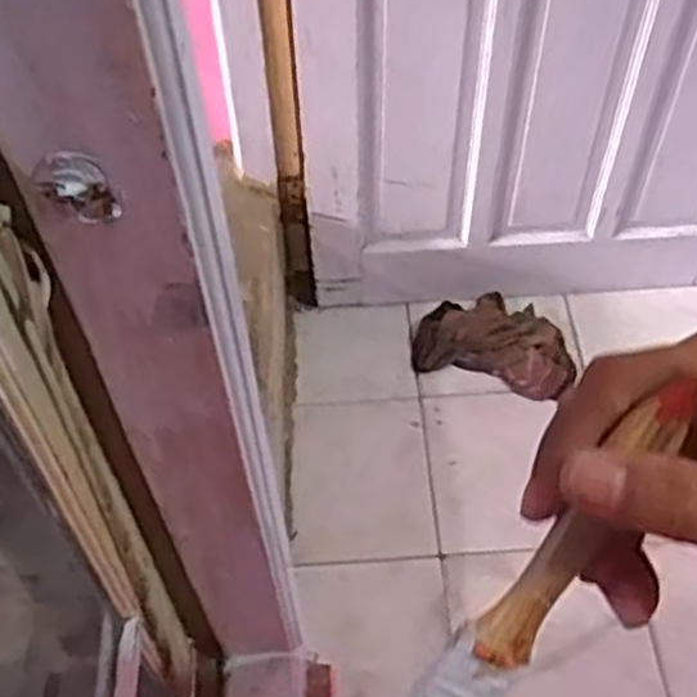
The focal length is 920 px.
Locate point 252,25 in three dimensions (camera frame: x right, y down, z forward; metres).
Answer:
(-0.139, -0.469, 1.330)

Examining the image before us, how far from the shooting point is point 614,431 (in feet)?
0.851

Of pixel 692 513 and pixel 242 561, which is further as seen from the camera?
pixel 242 561

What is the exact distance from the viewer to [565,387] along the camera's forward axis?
1.666 metres

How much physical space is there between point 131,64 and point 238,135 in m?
1.188

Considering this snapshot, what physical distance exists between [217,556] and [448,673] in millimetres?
431

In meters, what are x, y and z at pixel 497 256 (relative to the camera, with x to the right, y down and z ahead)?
(0.276, -0.171, 1.714)

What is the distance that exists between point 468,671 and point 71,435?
0.273 metres

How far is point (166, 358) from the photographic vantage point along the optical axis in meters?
0.490

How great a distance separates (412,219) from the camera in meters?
1.632

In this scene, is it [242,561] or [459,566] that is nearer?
[242,561]

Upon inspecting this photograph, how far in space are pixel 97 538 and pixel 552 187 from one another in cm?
124.3

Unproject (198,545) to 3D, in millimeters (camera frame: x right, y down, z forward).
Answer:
(-110, 145, 676)

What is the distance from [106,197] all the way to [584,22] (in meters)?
1.146

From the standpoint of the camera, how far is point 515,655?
11.05 inches

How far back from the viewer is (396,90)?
55.55 inches

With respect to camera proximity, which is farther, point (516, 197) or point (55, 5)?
point (516, 197)

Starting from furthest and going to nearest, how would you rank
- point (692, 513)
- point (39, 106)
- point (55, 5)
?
point (39, 106) → point (55, 5) → point (692, 513)

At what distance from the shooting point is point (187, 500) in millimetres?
624

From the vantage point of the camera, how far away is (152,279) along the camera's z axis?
43.2 cm

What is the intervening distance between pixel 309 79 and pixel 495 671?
1236 millimetres

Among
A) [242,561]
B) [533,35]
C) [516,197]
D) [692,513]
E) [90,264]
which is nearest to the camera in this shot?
[692,513]

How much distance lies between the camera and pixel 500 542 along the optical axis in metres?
1.478
